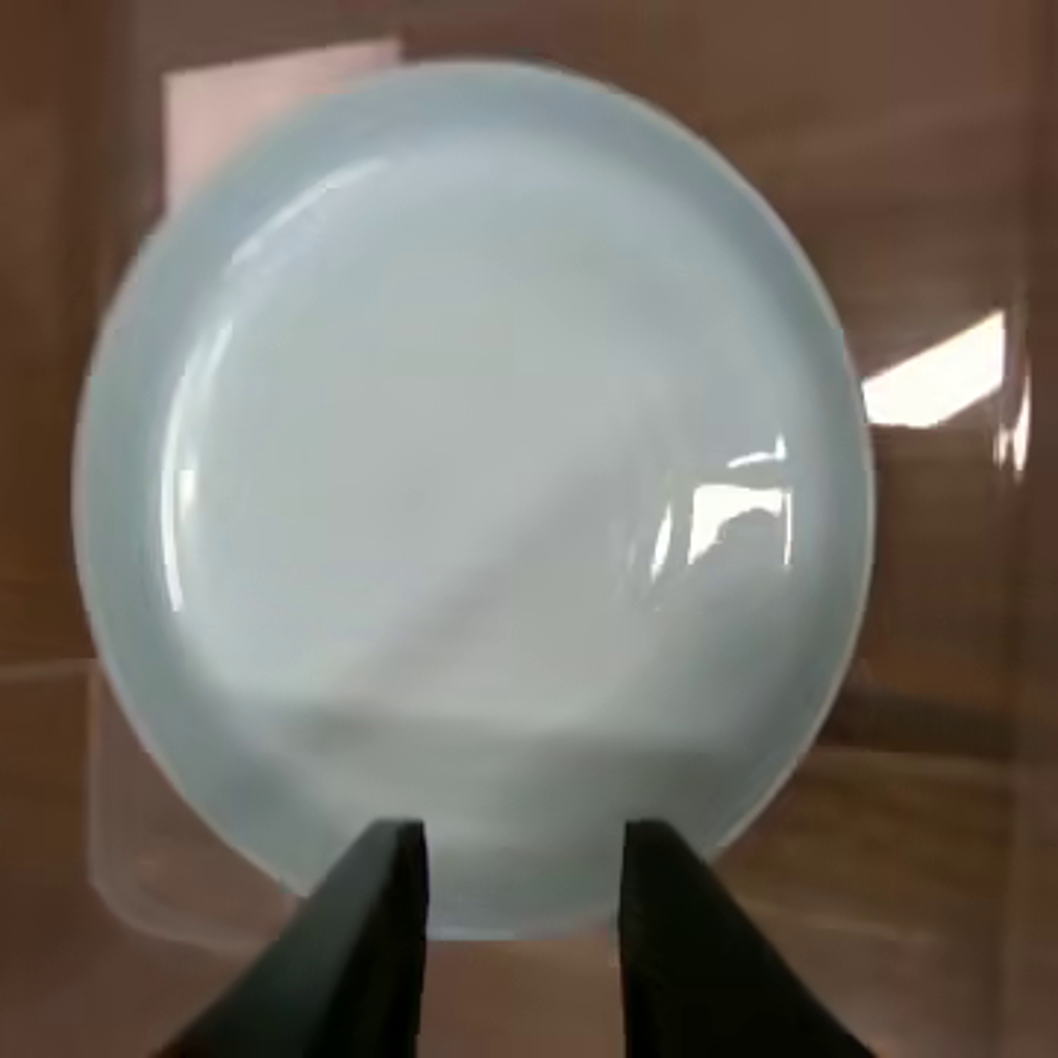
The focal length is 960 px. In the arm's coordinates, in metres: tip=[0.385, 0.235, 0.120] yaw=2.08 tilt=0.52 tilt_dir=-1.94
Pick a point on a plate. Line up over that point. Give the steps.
Plate: pixel (468, 468)
Spot straight below the gripper: (688, 682)
Error right in the picture ~ -0.050 m
Error up in the picture ~ 0.044 m
Picture right, in the arm's axes = (cos(yaw), sin(yaw)) = (cos(2.08), sin(2.08)) = (-0.487, 0.873)
Picture up, in the arm's axes = (-sin(yaw), cos(yaw)) = (-0.873, -0.487)
Move = error right * picture right + error up * picture up = -0.050 * (-0.487, 0.873) + 0.044 * (-0.873, -0.487) = (-0.014, -0.065) m
New position = tip + move = (0.385, 0.235) + (-0.014, -0.065) = (0.371, 0.170) m
Length of the move = sqrt((-0.014)**2 + (-0.065)**2) = 0.066 m
Lined up before the move (within 0.02 m)? 0.066 >= 0.02, so no
